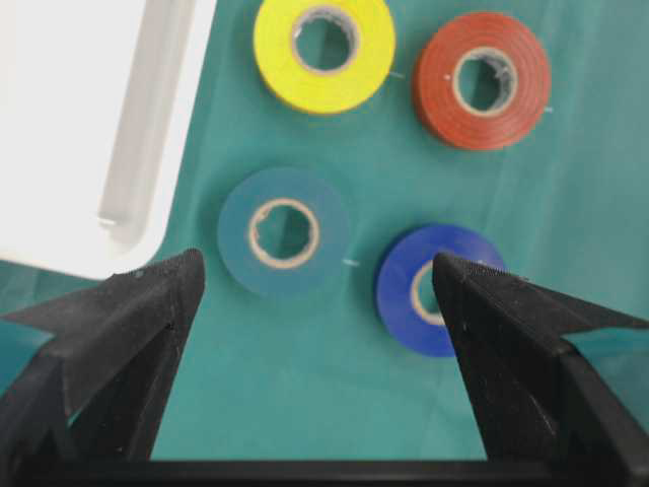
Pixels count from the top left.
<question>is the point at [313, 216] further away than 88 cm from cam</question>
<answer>Nope.</answer>
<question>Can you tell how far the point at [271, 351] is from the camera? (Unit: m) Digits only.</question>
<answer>0.377</answer>
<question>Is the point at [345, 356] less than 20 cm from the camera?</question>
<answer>Nope.</answer>
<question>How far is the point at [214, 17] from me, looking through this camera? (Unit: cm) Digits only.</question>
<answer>35.8</answer>
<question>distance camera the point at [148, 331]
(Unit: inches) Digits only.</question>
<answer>4.9</answer>
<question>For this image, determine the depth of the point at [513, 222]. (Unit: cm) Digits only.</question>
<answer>38.5</answer>
